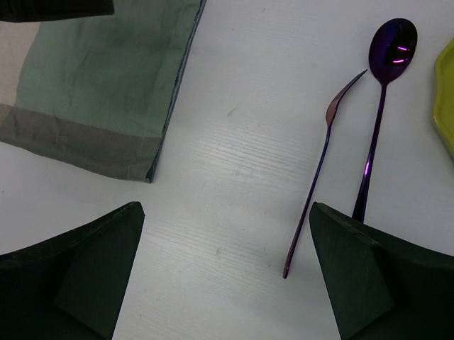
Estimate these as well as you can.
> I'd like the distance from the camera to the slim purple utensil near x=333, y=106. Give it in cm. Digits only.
26.5
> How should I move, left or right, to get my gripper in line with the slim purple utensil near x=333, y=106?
right
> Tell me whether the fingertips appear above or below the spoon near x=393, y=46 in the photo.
Below.
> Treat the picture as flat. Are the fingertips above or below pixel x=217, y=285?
Above.
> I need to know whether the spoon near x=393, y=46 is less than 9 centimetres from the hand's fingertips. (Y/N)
N.
